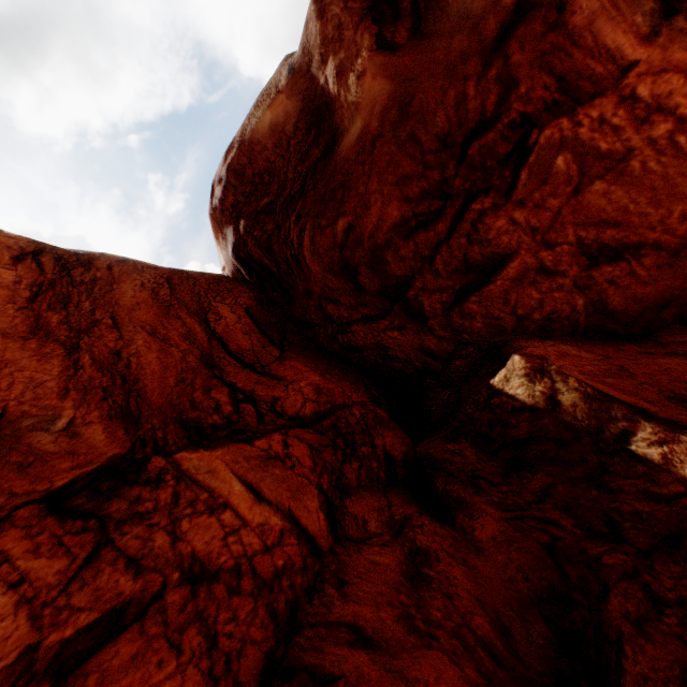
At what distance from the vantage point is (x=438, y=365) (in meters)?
10.4

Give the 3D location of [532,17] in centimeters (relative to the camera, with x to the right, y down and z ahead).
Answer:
(350, -602, 635)

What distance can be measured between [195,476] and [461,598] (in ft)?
13.8

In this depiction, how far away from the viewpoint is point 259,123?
10.9 metres

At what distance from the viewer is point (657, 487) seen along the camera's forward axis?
468 cm

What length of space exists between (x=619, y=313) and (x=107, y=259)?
1299 centimetres

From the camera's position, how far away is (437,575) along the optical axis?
4.58 meters

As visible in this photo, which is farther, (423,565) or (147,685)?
(423,565)

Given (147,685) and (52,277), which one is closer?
(147,685)

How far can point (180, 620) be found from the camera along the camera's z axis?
13.4 ft

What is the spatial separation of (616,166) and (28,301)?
11.8 metres

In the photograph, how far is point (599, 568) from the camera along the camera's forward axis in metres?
4.10

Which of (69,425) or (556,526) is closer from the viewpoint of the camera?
(556,526)

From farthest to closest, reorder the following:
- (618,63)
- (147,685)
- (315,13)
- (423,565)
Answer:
(315,13)
(618,63)
(423,565)
(147,685)

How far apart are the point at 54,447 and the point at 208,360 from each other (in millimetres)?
3479

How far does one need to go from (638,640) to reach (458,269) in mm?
6477

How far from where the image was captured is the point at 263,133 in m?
10.9

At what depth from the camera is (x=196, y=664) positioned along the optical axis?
152 inches

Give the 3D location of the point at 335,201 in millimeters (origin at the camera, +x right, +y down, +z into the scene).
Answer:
(-218, -3856, 9312)

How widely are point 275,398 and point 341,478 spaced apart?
244 cm

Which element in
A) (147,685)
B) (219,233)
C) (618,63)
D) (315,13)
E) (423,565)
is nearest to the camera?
(147,685)

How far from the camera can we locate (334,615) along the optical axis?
4379 mm

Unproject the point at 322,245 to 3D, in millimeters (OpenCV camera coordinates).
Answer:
(-601, -2819, 9859)
